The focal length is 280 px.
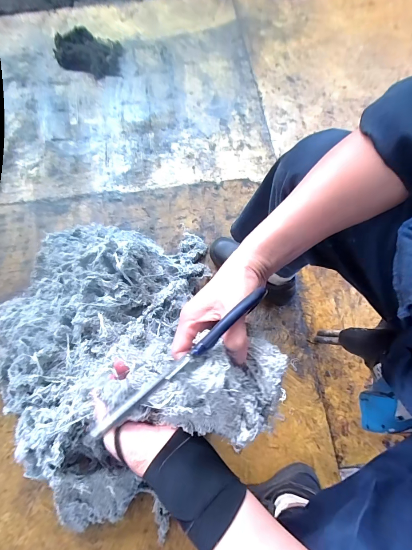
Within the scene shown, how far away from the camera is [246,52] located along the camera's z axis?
3.630 ft

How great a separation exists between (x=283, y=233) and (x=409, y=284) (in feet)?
0.378

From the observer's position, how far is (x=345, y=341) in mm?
593

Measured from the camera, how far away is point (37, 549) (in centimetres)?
61.7

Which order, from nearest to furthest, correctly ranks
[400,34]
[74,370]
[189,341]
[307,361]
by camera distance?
[189,341], [74,370], [307,361], [400,34]

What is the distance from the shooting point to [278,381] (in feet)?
0.796

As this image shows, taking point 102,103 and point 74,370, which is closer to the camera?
point 74,370

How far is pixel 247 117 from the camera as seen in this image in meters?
0.979

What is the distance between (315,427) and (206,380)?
59.5 centimetres

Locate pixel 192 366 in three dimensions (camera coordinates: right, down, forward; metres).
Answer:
(-0.011, 0.078, 0.236)

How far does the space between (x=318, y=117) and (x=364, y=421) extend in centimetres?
92.6

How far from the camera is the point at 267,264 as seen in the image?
285 mm

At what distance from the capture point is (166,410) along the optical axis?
0.267m

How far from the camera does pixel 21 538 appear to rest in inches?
24.54

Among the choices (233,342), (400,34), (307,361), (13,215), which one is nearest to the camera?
(233,342)

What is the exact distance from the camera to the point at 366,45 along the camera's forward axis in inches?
39.70

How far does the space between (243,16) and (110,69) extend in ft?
1.974

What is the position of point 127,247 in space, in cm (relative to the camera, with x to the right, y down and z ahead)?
(-15.5, -5.5, 54.6)

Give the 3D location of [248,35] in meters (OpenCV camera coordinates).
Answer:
(0.174, -0.984, 1.143)

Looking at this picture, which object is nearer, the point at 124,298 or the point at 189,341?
the point at 189,341

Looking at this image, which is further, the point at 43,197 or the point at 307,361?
the point at 43,197

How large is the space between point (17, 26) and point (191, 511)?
180.7 centimetres

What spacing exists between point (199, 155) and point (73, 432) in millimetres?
851
